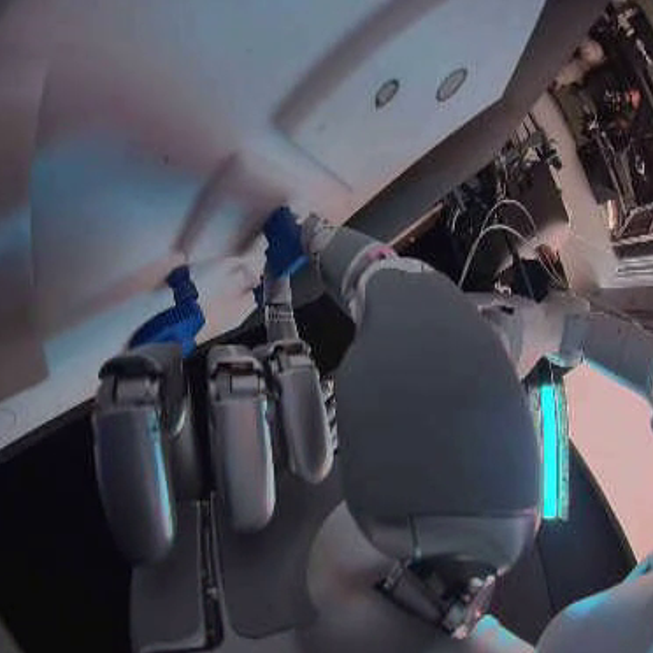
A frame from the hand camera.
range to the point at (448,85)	95 mm
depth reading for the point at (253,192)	101 mm
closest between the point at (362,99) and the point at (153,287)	the point at (362,99)
